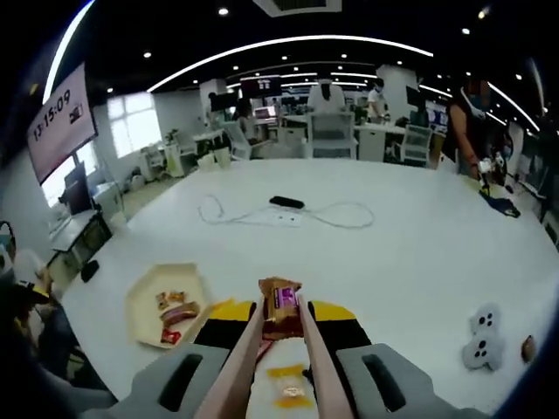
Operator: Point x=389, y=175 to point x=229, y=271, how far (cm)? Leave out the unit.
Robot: 77.8
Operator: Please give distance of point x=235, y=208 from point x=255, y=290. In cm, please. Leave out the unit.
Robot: 33.2
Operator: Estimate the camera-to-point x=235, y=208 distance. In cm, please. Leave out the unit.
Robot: 59.7
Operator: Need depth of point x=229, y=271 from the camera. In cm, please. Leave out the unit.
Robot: 37.4
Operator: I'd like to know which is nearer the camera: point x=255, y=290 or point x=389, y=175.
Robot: point x=255, y=290
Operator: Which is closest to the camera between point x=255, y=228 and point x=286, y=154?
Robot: point x=255, y=228
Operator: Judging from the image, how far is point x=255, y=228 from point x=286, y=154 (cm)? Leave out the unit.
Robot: 205.5
